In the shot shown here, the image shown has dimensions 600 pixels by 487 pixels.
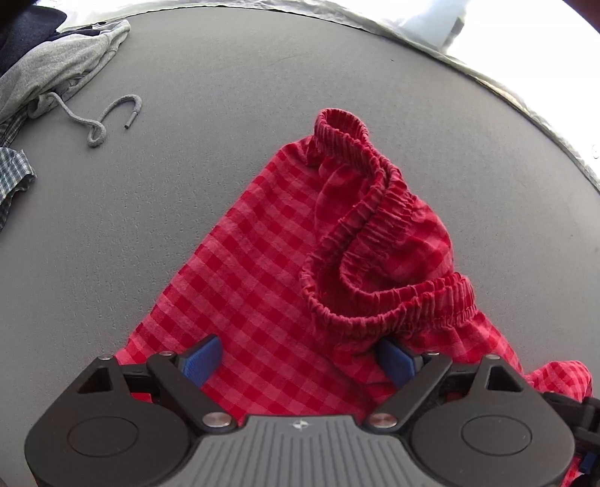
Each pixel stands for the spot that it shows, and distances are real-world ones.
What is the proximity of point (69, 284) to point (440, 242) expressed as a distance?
24.4cm

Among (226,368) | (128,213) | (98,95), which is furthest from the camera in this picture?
(98,95)

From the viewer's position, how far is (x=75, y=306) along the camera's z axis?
0.15 m

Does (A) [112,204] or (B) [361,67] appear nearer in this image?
(A) [112,204]

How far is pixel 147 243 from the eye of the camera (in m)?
0.17

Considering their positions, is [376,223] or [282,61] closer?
[376,223]

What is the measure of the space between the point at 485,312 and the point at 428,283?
109 mm

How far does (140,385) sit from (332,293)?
97 millimetres

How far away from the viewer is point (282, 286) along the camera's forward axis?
0.546ft

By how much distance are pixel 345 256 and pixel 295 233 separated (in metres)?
0.05

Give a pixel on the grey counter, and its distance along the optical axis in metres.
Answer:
[225, 75], 0.231 metres

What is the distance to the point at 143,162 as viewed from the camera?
191 mm

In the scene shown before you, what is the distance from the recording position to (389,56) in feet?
0.91

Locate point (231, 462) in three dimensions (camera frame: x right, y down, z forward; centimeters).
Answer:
(-1.4, 3.9, 4.6)

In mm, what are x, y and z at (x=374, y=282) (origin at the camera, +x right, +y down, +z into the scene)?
(39, 5, 142)

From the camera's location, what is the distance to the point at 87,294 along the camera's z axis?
0.16 metres

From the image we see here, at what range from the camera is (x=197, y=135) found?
20.2 centimetres

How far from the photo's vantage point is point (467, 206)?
213mm
